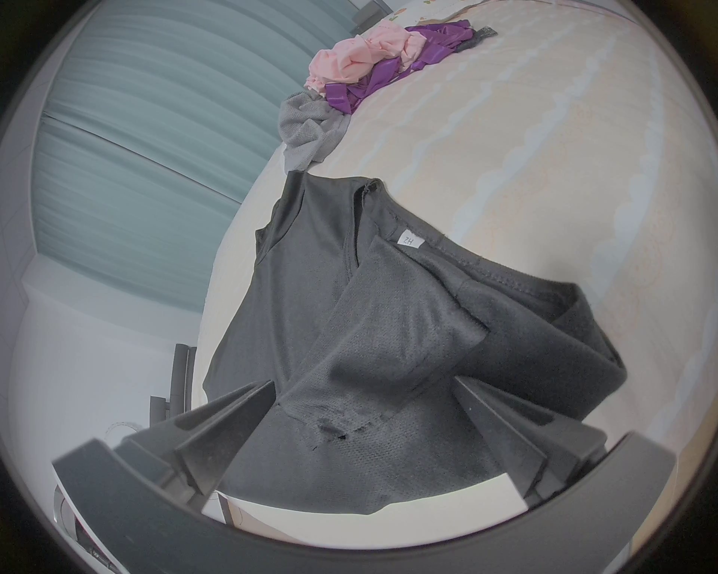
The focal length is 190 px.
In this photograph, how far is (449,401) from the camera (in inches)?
3.10

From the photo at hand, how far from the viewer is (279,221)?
0.873ft

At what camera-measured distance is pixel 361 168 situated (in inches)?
7.95

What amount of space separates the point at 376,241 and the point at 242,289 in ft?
1.123

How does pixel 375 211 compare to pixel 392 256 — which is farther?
pixel 375 211

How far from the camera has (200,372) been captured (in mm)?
557

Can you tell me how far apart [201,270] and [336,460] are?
91.57 inches

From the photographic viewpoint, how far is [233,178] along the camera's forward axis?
3.920 ft

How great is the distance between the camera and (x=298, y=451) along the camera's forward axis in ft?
0.417

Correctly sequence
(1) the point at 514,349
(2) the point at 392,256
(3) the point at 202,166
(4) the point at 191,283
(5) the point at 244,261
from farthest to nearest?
(4) the point at 191,283 > (3) the point at 202,166 > (5) the point at 244,261 > (2) the point at 392,256 > (1) the point at 514,349

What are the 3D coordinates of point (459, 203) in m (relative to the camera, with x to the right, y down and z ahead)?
(0.065, -0.054, 0.110)

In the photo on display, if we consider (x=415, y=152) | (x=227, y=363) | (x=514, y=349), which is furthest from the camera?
(x=227, y=363)

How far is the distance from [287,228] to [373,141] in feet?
0.549

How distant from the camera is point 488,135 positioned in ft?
0.343

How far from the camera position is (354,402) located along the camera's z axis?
0.103m

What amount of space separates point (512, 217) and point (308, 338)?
174 mm

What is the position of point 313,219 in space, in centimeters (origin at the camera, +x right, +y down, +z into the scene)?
(-5.1, -7.8, 21.4)

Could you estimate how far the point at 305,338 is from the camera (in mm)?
170

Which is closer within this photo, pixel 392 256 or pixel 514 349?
pixel 514 349

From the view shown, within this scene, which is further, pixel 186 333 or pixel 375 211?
pixel 186 333

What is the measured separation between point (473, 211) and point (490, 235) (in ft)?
0.066

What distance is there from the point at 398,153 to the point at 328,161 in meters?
0.158

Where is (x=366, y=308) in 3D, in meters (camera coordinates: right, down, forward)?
(0.005, 0.013, 0.120)
